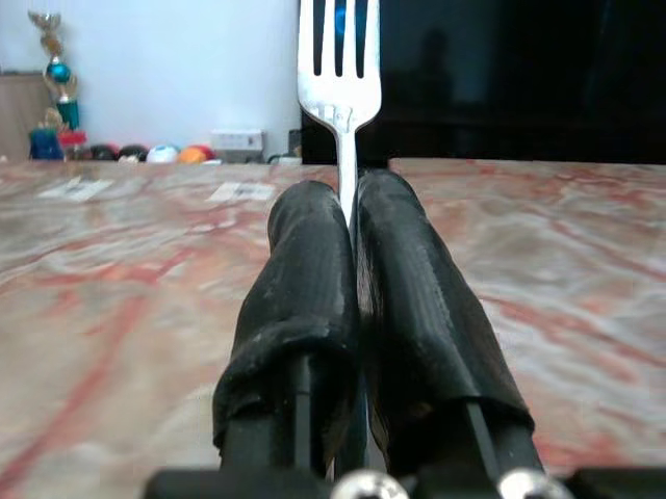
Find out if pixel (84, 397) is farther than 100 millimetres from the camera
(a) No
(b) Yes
b

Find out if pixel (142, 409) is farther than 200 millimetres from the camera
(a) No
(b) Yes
b

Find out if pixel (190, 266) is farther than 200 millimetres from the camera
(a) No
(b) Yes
b

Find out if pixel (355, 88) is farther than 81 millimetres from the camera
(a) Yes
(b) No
a

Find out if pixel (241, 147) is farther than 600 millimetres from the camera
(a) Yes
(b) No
a

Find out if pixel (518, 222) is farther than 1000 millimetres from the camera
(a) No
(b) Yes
a

